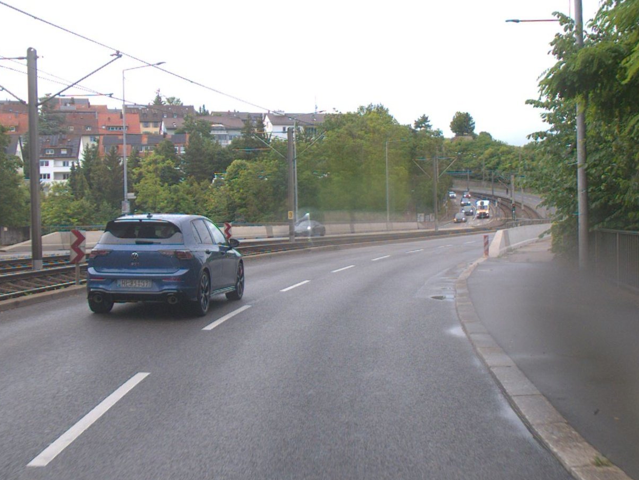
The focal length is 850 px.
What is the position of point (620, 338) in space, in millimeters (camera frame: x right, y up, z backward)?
(3364, -1055, -9711)

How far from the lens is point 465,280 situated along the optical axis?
60.8 feet

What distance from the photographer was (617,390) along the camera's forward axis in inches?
286

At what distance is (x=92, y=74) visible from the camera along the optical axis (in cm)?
2221

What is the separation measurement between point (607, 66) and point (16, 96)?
17.3 metres

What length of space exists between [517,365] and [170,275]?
16.1ft

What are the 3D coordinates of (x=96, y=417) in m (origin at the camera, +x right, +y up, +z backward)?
(-1.68, -1.28, -6.40)

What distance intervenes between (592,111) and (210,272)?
5.73 meters

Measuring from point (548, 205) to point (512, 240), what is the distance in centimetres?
1644

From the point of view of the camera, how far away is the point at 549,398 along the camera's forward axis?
7.13 meters

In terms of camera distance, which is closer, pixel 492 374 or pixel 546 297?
pixel 492 374

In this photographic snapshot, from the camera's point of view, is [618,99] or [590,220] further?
[590,220]

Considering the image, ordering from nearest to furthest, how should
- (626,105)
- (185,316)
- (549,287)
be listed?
1. (626,105)
2. (185,316)
3. (549,287)

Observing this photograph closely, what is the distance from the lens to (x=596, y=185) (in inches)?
653

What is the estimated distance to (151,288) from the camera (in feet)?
37.3

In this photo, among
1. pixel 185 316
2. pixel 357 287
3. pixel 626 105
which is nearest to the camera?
pixel 626 105

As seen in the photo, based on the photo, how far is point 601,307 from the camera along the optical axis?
12388 mm

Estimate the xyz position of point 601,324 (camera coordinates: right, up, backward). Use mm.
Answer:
(3554, -1011, -10952)

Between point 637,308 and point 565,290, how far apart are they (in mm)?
3102

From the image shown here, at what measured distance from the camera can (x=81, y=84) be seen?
20.2 metres

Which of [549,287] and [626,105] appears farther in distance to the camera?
[549,287]

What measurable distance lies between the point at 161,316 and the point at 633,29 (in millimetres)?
7224

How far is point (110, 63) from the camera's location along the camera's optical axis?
22.2m
